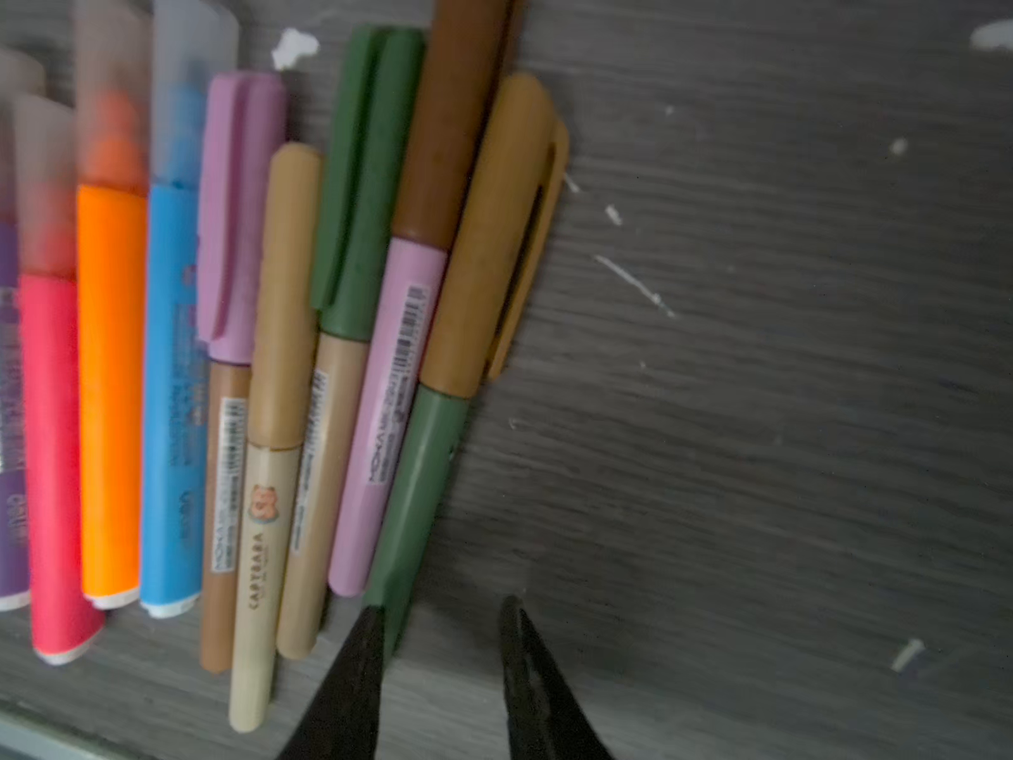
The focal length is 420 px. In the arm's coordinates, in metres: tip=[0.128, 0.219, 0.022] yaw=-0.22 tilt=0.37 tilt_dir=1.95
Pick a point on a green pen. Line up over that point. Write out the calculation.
Green pen: at (417, 501)
Going straight down, the gripper lands at: (455, 585)
Gap right in the image: about -0.007 m
Gap up in the image: about 0.024 m
Image right, in the arm's axes = (cos(yaw), sin(yaw)) = (cos(-0.22), sin(-0.22)) = (0.976, -0.218)
Image up, in the arm's axes = (-sin(yaw), cos(yaw)) = (0.218, 0.976)
Move = gap right * image right + gap up * image up = -0.007 * (0.976, -0.218) + 0.024 * (0.218, 0.976) = (-0.002, 0.025) m
New position = tip + move = (0.128, 0.219) + (-0.002, 0.025) = (0.126, 0.244) m
Length of the move = sqrt((-0.002)^2 + 0.025^2) = 0.025 m
Lined up before the move (within 0.02 m)? 0.025 >= 0.02, so no
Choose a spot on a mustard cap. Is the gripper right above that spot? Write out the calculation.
Mustard cap: at (490, 230)
Going straight down, the gripper lands at: (455, 585)
Gap right in the image: about 0.009 m
Gap up in the image: about 0.080 m
Image right, in the arm's axes = (cos(yaw), sin(yaw)) = (cos(-0.22), sin(-0.22)) = (0.976, -0.218)
Image up, in the arm's axes = (-sin(yaw), cos(yaw)) = (0.218, 0.976)
Move = gap right * image right + gap up * image up = 0.009 * (0.976, -0.218) + 0.080 * (0.218, 0.976) = (0.026, 0.076) m
New position = tip + move = (0.128, 0.219) + (0.026, 0.076) = (0.154, 0.295) m
Length of the move = sqrt(0.026^2 + 0.076^2) = 0.080 m
Lined up (within 0.02 m)? 0.080 >= 0.02, so no
